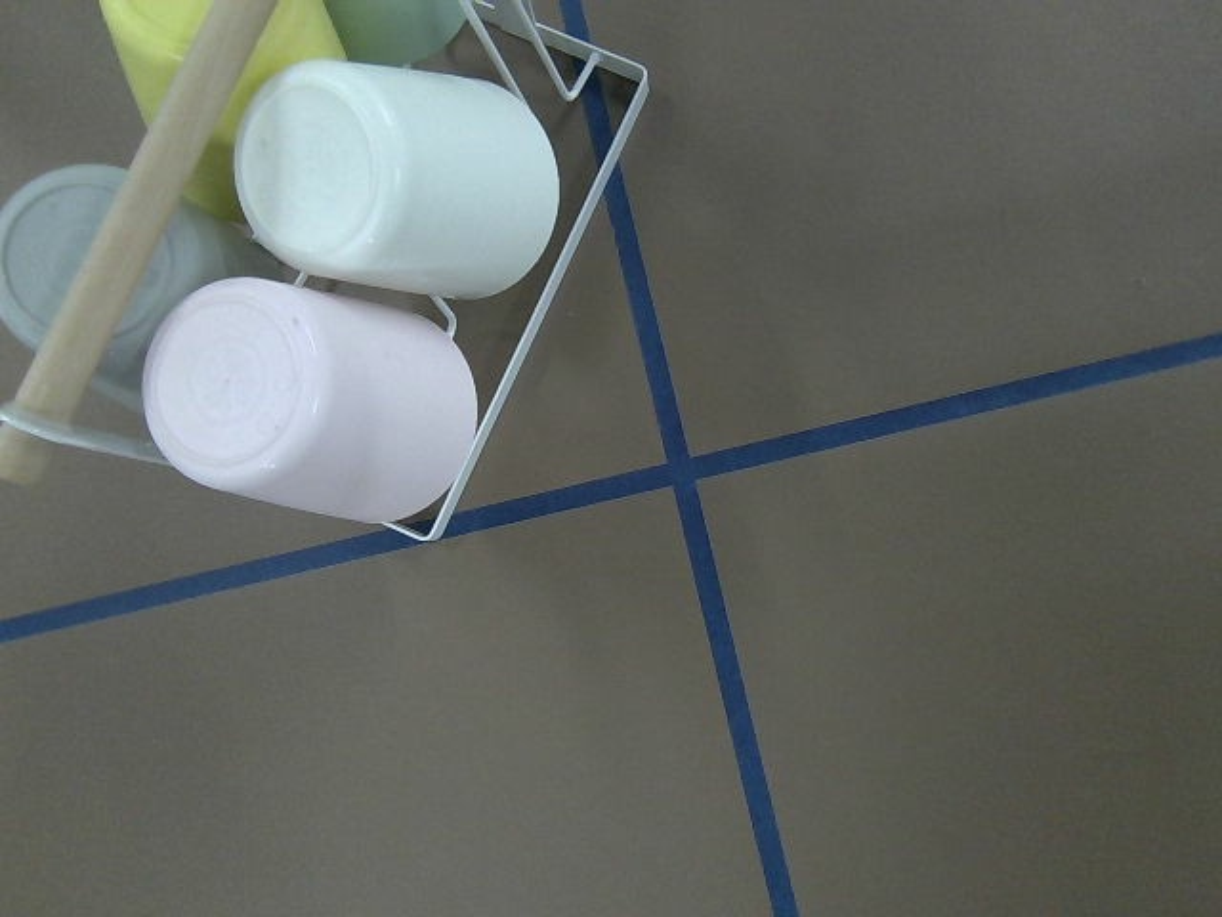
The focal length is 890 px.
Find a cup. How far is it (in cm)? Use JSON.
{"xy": [388, 176], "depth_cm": 24.1}
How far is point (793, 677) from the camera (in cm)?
37.3
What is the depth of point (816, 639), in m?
0.373
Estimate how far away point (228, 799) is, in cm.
39.0
